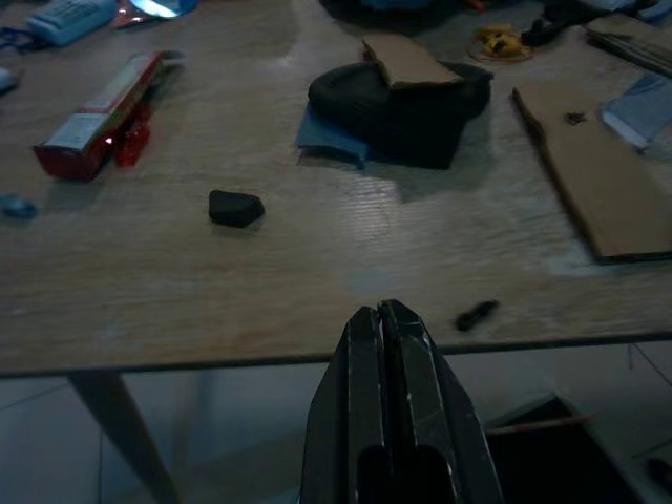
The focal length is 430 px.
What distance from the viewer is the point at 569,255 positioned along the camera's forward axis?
0.212m

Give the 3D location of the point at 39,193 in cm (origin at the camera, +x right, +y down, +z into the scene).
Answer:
(-20.6, -3.9, 29.3)

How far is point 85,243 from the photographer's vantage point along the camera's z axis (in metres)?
0.256

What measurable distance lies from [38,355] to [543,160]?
0.296 meters

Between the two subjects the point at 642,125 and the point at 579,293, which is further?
the point at 642,125

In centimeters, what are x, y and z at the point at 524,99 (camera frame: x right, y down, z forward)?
(12.5, -10.3, 29.1)

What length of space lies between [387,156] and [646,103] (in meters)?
0.166

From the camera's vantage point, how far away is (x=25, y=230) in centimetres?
27.0

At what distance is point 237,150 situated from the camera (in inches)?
11.73

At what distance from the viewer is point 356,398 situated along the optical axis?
0.073 metres

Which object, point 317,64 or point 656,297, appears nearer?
point 656,297

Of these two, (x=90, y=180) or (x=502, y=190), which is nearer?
(x=502, y=190)

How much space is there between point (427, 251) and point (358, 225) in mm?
42

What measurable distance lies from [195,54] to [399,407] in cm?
41.2

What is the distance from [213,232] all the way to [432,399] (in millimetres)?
204

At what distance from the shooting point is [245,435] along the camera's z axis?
0.837 metres

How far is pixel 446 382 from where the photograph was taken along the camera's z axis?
77 millimetres

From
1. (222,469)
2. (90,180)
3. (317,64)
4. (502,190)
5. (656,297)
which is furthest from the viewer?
(222,469)

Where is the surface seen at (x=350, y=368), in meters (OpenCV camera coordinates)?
(0.002, 0.022, 0.080)

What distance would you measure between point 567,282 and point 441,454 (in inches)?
6.58

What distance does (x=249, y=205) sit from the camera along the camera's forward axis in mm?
246

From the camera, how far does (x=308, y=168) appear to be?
0.277 m

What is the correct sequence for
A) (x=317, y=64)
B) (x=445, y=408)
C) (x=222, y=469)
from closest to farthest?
(x=445, y=408), (x=317, y=64), (x=222, y=469)
